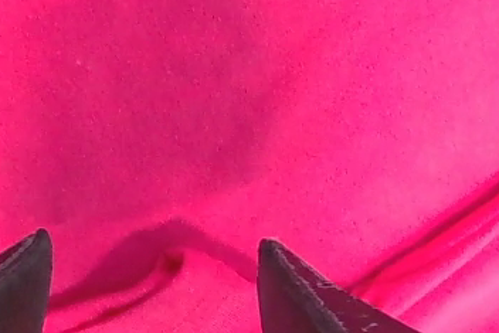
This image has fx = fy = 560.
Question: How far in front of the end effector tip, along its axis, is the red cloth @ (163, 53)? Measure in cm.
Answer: about 4.2 cm

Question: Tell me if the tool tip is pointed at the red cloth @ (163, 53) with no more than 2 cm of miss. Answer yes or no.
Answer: no

